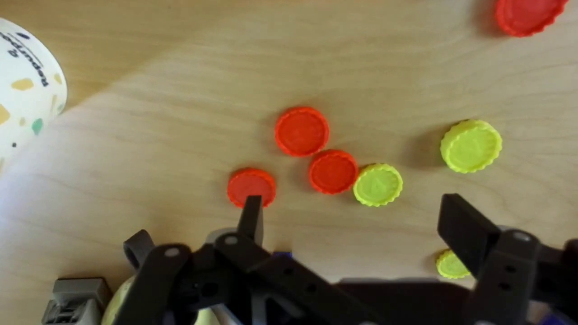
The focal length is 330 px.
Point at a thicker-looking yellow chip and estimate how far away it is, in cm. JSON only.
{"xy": [471, 147], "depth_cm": 19.7}
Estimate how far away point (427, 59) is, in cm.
17.7
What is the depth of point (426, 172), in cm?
22.0
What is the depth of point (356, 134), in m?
0.20
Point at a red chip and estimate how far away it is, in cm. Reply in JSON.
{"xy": [333, 172], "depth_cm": 21.1}
